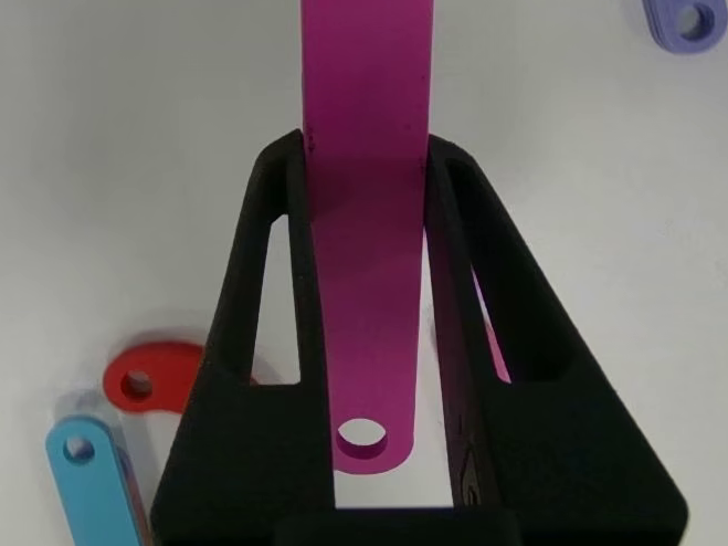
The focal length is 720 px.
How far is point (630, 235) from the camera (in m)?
0.206
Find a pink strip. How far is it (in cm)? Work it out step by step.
Position in the image: (367, 73)
Edge pixels: (303, 134), (428, 134)
Apparent size = 428 - 303 = 125 px
True size ~ 2.1 cm
Distance from the camera = focal length * true size / apparent size = 720 * 2.1 / 125 = 12.1 cm
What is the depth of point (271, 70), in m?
0.202
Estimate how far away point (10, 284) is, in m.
0.216
